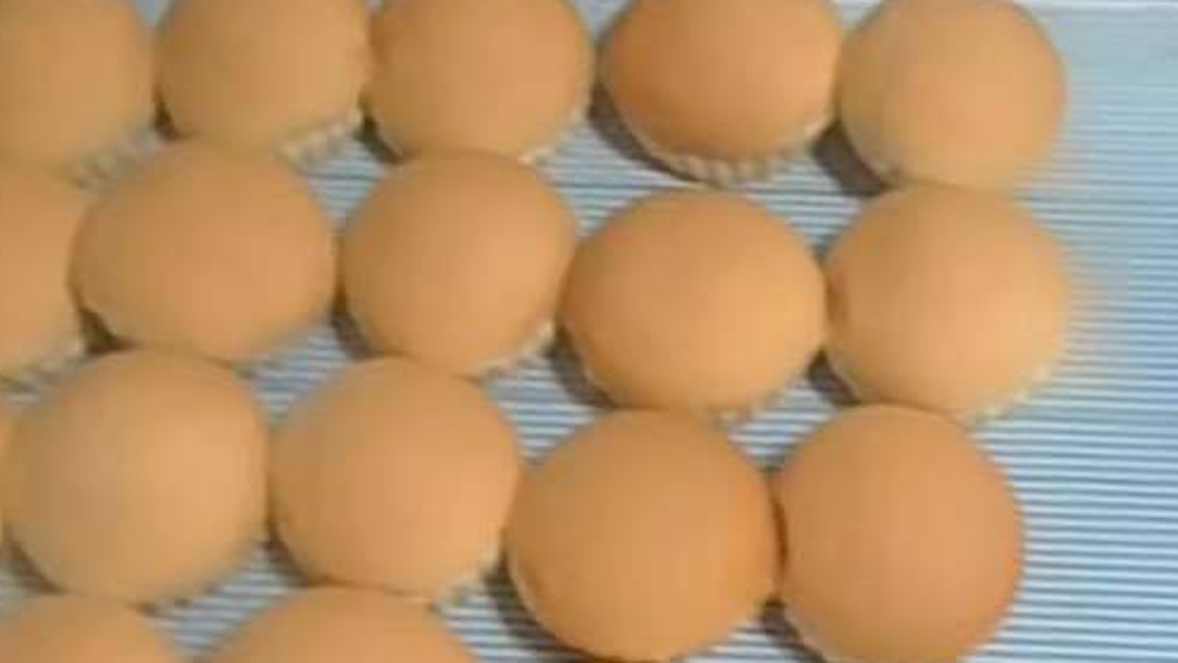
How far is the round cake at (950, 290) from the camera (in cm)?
64.8
